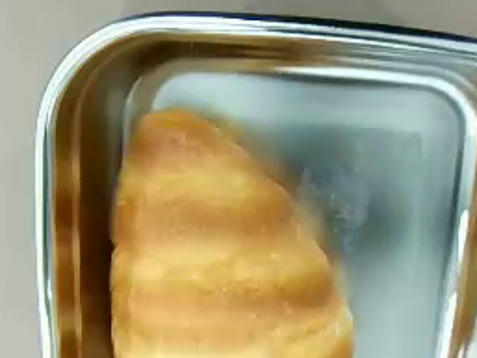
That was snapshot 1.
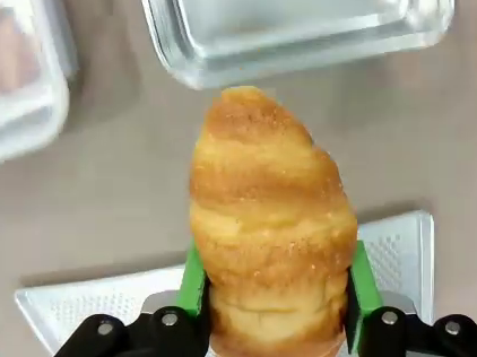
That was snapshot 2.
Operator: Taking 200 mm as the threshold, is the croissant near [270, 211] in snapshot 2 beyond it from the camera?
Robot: nope
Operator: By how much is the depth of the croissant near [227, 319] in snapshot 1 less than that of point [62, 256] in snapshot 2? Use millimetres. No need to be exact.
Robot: 186
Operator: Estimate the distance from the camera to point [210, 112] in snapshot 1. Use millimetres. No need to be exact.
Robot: 199
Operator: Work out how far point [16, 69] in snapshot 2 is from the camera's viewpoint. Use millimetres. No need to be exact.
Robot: 255
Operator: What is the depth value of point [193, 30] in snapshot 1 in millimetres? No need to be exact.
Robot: 145
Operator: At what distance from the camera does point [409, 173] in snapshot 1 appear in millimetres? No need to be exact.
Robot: 199
